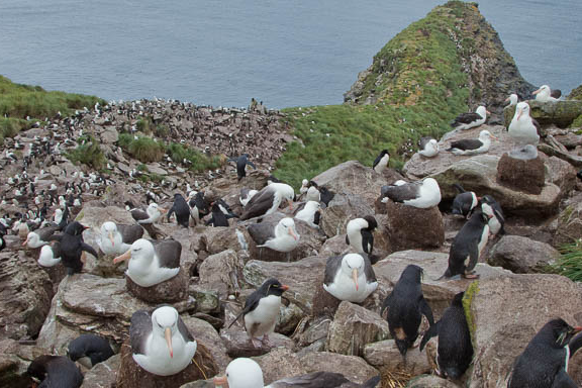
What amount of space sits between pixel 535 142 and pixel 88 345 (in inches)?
485

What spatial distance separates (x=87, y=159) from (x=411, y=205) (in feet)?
49.0

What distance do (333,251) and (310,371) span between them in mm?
5651

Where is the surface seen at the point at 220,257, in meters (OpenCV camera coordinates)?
(-1.31, 1.17, 11.49)

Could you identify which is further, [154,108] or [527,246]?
[154,108]

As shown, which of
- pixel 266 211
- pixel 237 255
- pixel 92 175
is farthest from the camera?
pixel 92 175

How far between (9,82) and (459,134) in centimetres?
2517

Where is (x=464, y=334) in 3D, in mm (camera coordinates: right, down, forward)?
(1954, 1587, 6969)

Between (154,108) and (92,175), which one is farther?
(154,108)

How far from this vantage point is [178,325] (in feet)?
22.0

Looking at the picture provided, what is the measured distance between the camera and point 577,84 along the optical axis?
63.6 metres

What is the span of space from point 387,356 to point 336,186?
9791 mm

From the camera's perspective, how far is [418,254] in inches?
454

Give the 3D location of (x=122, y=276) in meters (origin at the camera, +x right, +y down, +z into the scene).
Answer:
(-2.84, 1.39, 10.43)

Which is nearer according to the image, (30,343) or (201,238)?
(30,343)

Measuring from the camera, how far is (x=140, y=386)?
6.62m

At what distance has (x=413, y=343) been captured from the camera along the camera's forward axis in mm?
8014

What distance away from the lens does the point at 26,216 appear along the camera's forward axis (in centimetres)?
1800

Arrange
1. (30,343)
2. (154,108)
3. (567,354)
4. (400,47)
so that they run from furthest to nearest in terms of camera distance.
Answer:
(400,47) > (154,108) > (30,343) > (567,354)

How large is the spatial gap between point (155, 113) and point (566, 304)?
79.9ft

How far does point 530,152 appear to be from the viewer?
1354cm

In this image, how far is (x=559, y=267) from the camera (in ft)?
32.1

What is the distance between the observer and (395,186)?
12.4 metres
